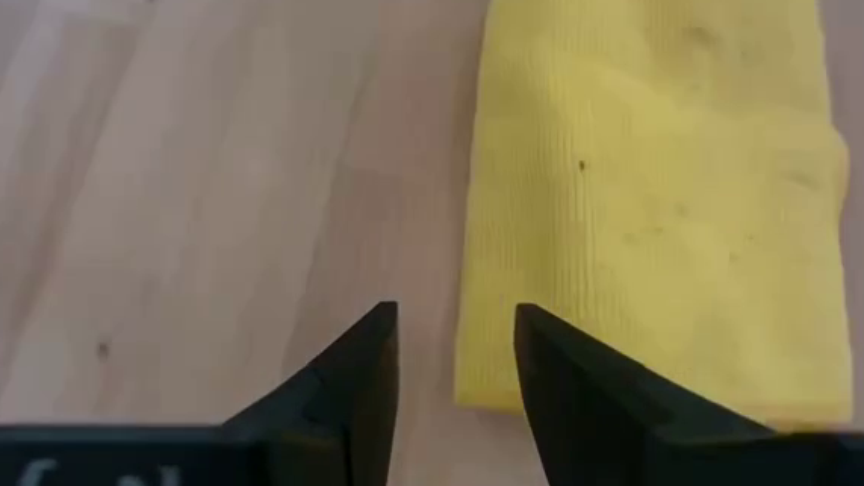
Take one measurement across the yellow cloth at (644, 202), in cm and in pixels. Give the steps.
True size ≈ 12.0 cm
Edges: (469, 202), (840, 202)
Apparent size = 840 - 469 = 371 px
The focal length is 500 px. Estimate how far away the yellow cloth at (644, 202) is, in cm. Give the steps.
Depth = focal length * true size / apparent size = 500 * 12.0 / 371 = 16.2 cm
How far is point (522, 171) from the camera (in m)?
0.154
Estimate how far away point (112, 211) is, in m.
0.183
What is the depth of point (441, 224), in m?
0.186
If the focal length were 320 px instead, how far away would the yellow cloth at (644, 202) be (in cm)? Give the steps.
Depth = focal length * true size / apparent size = 320 * 12.0 / 371 = 10.4 cm
